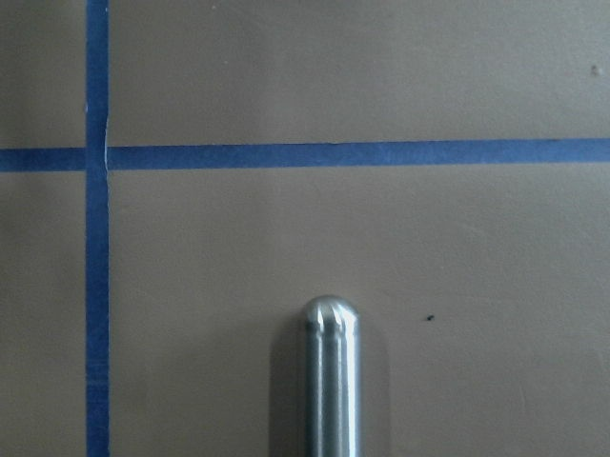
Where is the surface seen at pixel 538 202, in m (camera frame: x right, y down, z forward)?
(0.094, -0.012, 0.179)

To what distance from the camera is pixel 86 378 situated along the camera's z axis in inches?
7.21

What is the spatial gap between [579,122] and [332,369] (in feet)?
0.46

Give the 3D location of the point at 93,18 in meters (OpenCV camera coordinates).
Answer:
(-0.090, -0.090, 0.187)

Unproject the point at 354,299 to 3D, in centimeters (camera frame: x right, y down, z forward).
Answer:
(2.0, 2.8, 18.1)

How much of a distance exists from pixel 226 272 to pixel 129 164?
6.1cm

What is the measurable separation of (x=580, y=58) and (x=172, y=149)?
172 millimetres

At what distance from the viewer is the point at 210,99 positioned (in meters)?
0.18

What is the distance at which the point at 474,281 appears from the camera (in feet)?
0.59

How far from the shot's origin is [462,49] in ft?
0.60

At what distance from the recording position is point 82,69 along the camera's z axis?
187 millimetres

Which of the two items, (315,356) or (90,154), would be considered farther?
(90,154)

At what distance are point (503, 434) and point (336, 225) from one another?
0.11m

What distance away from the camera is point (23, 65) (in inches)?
7.39

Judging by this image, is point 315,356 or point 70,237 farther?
point 70,237

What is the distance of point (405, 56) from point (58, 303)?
17.7cm

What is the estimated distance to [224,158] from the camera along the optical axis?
184 millimetres

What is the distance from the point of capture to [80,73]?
0.19 metres

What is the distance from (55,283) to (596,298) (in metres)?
0.22

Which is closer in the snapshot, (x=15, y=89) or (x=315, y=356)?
(x=315, y=356)

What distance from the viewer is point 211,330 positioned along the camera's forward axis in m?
0.18
